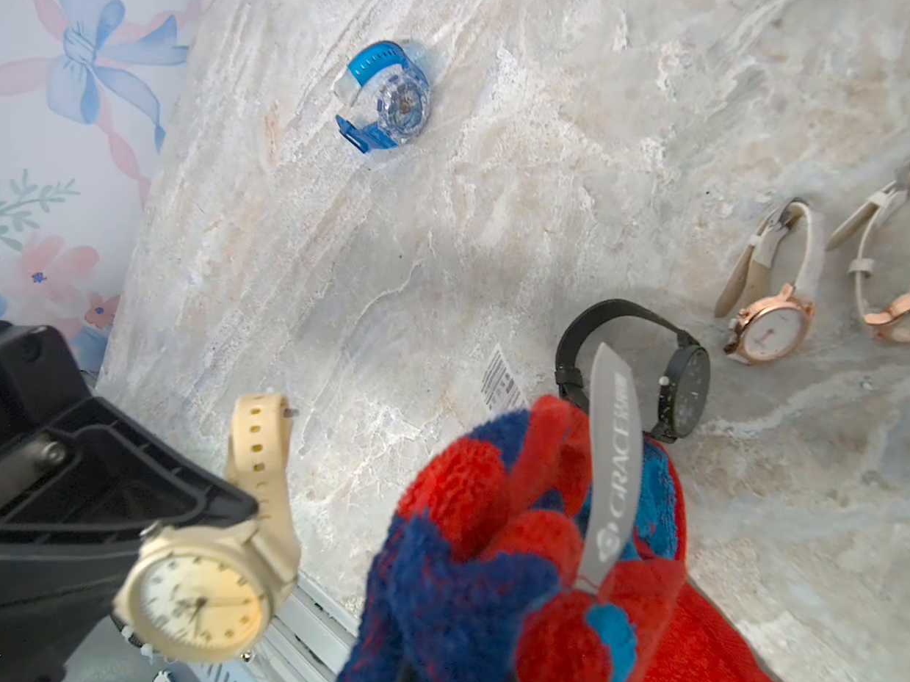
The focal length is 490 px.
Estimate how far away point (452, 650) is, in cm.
7.3
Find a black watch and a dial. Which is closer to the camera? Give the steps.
Black watch: pixel (687, 371), depth ~ 21.9 cm
Dial: pixel (203, 607), depth ~ 11.5 cm
Comparison: 11.5 < 21.9
Answer: dial
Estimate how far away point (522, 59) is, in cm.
32.1
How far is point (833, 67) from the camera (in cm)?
23.0
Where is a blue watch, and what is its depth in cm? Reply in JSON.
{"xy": [403, 89], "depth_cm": 33.4}
